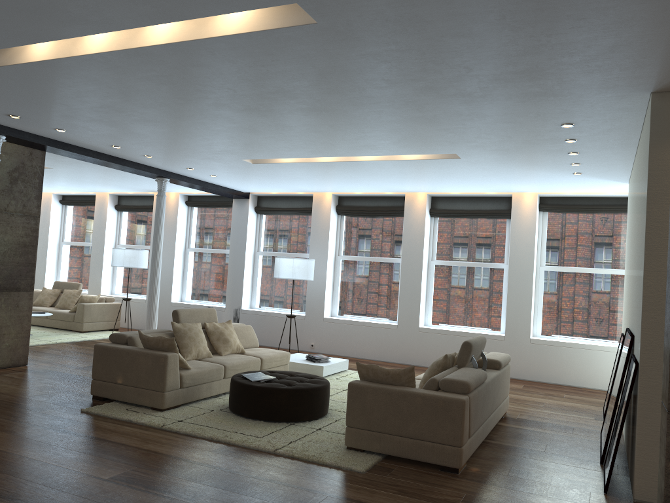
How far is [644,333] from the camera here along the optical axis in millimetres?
4240

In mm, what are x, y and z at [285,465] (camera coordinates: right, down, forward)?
(-380, 1648, 4463)

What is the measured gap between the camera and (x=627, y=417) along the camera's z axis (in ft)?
18.3

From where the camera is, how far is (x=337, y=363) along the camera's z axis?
865 centimetres

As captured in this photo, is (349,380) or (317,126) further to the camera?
(349,380)

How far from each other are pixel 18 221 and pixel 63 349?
266cm

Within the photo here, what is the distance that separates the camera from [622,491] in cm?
439

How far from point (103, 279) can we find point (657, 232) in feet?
39.0

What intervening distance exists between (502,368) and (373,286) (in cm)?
466

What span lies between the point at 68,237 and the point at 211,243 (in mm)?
4304

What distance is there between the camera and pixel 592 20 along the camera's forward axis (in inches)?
127

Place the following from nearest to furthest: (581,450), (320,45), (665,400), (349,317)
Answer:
1. (665,400)
2. (320,45)
3. (581,450)
4. (349,317)

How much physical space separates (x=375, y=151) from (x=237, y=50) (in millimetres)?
3181

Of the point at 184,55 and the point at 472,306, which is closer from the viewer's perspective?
the point at 184,55

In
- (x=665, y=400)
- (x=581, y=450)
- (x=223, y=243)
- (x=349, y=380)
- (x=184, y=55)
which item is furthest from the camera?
(x=223, y=243)

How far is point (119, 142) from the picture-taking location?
24.4ft

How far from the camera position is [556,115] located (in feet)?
16.6

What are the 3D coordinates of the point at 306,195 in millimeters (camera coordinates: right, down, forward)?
(-558, -1097, 11379)

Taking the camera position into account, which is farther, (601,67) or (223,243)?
(223,243)

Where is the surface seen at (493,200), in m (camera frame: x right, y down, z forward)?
(2.72, -0.88, 9.96)

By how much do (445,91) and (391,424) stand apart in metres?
2.72

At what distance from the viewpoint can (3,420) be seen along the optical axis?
519 centimetres

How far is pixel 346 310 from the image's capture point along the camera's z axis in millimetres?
11028
